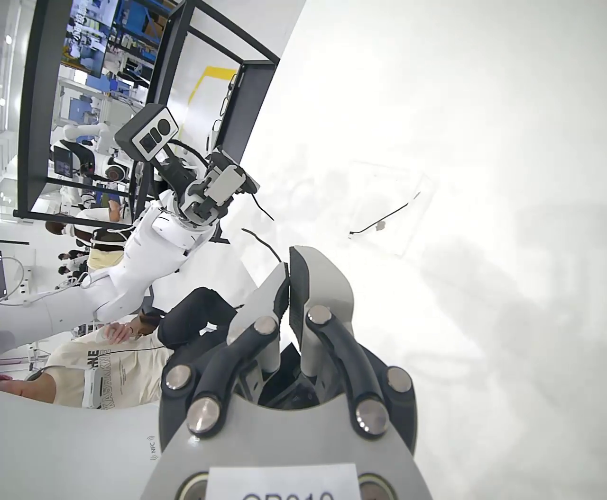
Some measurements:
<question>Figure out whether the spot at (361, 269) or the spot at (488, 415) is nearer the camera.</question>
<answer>The spot at (488, 415)</answer>
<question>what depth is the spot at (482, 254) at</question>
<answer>8.3 inches</answer>
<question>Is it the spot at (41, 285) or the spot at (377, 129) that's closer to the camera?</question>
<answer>The spot at (377, 129)</answer>
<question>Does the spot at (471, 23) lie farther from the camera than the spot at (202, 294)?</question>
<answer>Nope</answer>
